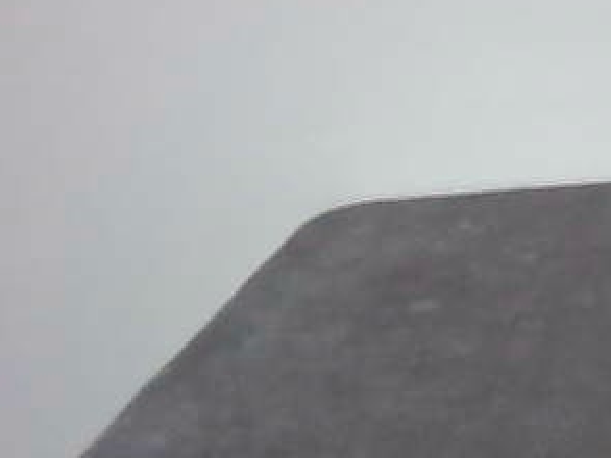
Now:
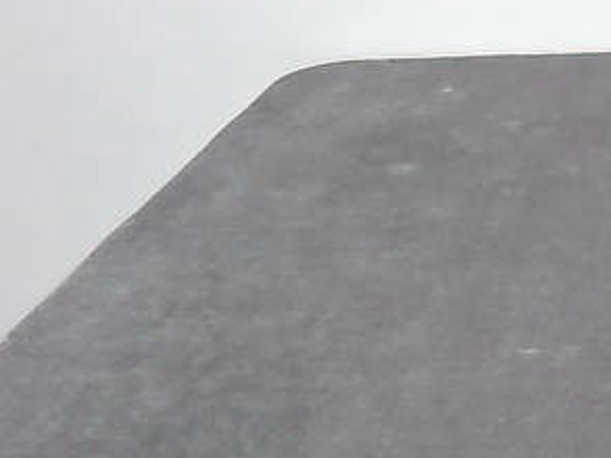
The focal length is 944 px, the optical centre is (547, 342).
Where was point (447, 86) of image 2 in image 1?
[465, 222]
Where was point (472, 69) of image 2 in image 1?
[489, 204]
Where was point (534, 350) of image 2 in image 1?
out of view
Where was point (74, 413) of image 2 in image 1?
out of view
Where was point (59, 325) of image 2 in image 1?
out of view
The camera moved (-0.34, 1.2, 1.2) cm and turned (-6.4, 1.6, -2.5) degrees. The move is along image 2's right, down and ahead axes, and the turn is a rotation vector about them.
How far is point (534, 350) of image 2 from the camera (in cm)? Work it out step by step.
Same point in image 1: out of view, so can't triangulate
Estimated depth: about 37.4 cm
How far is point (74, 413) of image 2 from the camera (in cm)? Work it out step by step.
Same point in image 1: out of view, so can't triangulate
Estimated depth: about 35.7 cm
